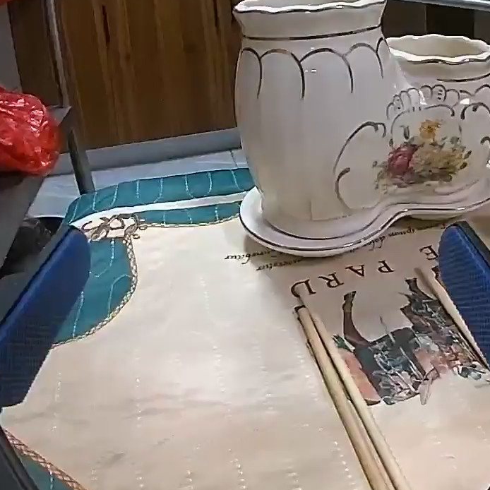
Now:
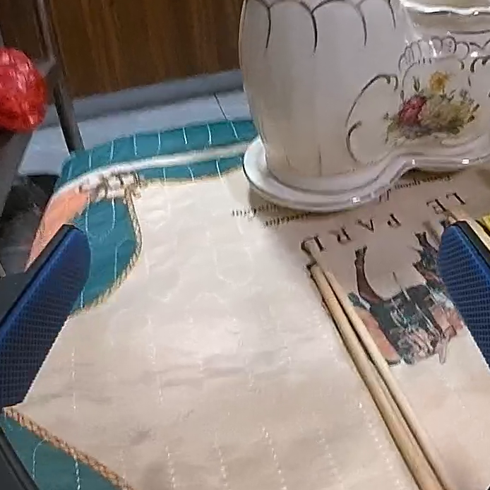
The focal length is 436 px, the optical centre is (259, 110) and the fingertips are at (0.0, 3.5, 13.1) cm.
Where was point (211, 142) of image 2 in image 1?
[212, 190]
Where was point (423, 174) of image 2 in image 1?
[418, 222]
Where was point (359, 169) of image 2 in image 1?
[349, 216]
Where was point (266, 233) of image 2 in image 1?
[258, 277]
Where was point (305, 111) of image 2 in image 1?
[294, 158]
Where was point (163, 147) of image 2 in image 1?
[165, 192]
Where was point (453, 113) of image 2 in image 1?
[445, 160]
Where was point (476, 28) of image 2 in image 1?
[466, 76]
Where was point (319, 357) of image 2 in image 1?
[298, 395]
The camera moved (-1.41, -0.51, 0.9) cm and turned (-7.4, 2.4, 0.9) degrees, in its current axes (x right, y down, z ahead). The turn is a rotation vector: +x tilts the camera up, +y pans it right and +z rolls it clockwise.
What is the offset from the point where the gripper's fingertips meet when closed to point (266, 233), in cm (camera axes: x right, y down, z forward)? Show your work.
Same point in image 1: (258, 277)
Lens distortion: small
Corrected for the turn = (258, 277) rotated by (7.4, -2.4, -0.9) degrees = (242, 215)
Disparity in x = 242 - 266 = -24 px
Pixels from centre = 242 - 259 = -17 px
Depth = (focal length * move right - pixels from centre * move ahead) / disparity = (436 * (-1.41) - (-17) * 0.9) / (-24) = (-614.76 - (-15.3)) / (-24) = -599.46 / (-24) = 25.0 cm
Right of the camera ≈ 0.4 cm
Down from the camera ≈ 7.3 cm
From the fingertips = (right, down, depth) - fingertips = (0.4, 7.3, 25.0) - (0.0, 3.5, 13.1) = (0.4, 3.8, 11.9) cm
Would the fingertips close on that exact spot? no
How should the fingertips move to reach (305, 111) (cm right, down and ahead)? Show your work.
Same point in image 1: (294, 158)
Lens distortion: small
Corrected for the turn = (294, 158) rotated by (7.4, -2.4, -0.9) degrees = (276, 101)
Disparity in x = 276 - 305 = -29 px
Pixels from centre = 276 - 259 = 17 px
Depth = (focal length * move right - pixels from centre * move ahead) / disparity = (436 * (-1.41) - 17 * 0.9) / (-29) = (-614.76 - 15.3) / (-29) = -630.06 / (-29) = 21.7 cm
Right of the camera = (x - centre x) * depth / focal length = (305 - 259) * 21.7 / 436 = 2.3 cm
Down from the camera = (y - centre y) * depth / focal length = (111 - 110) * 21.7 / 436 = 0.0 cm
From the fingertips = (right, down, depth) - fingertips = (2.3, 0.0, 21.7) - (0.0, 3.5, 13.1) = (2.3, -3.5, 8.6) cm
Would the fingertips close on that exact spot? no
